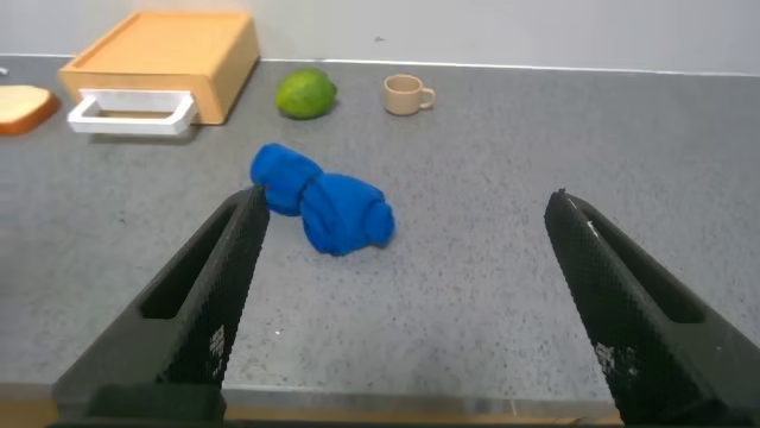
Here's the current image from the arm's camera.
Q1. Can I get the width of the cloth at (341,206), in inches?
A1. 2.7 inches

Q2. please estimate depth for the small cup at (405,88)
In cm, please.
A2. 56.9 centimetres

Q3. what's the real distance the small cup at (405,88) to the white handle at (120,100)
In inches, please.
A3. 15.3 inches

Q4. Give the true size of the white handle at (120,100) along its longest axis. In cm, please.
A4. 15.4 centimetres

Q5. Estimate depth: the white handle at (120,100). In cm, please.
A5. 50.8 centimetres

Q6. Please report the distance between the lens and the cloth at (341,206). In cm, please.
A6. 37.2 centimetres

